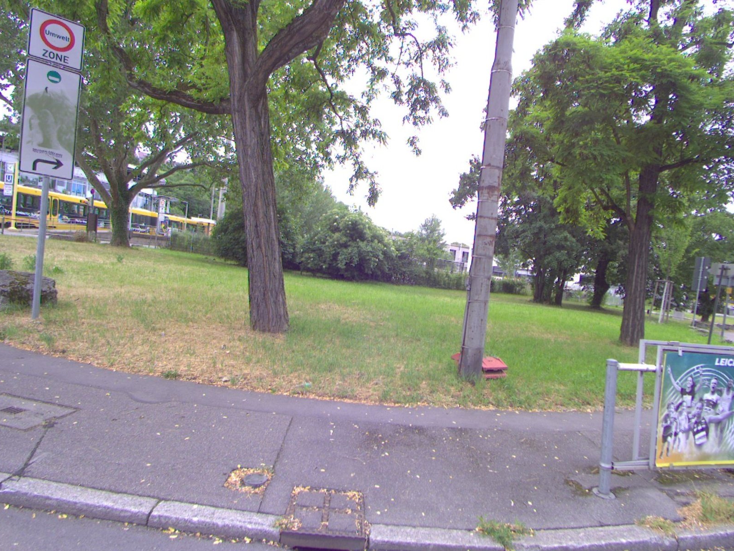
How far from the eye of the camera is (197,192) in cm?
3107

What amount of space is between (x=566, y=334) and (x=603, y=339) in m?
0.91

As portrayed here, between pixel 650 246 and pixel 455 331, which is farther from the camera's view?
pixel 650 246

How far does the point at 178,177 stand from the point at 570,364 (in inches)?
930

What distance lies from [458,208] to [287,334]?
23787 mm

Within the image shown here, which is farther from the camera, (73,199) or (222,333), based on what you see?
(73,199)

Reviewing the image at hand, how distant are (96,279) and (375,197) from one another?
23.3 feet

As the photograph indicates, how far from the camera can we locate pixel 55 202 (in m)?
39.7

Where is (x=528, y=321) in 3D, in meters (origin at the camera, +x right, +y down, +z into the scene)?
(5.07, 1.39, 13.99)

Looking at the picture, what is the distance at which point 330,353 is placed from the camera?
6375 millimetres

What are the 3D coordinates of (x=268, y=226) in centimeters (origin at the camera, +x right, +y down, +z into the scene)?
(-150, -72, 702)

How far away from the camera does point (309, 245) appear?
2536 centimetres

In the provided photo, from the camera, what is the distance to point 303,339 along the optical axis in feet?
22.8

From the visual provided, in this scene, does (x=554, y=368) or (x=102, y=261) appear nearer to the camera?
(x=554, y=368)

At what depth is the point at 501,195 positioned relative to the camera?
5620mm

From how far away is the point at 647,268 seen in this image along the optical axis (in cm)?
1063

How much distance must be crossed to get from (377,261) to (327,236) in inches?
140

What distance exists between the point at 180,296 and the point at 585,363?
793 cm

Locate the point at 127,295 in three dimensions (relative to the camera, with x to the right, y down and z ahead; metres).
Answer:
(-4.62, 0.39, 8.96)

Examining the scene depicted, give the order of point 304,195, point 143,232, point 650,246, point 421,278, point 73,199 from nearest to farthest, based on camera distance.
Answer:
point 650,246 < point 304,195 < point 421,278 < point 73,199 < point 143,232

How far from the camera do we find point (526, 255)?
29546 mm

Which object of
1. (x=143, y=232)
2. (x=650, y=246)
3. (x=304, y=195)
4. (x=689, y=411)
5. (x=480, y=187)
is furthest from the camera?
(x=143, y=232)

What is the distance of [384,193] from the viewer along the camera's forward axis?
11.8 metres
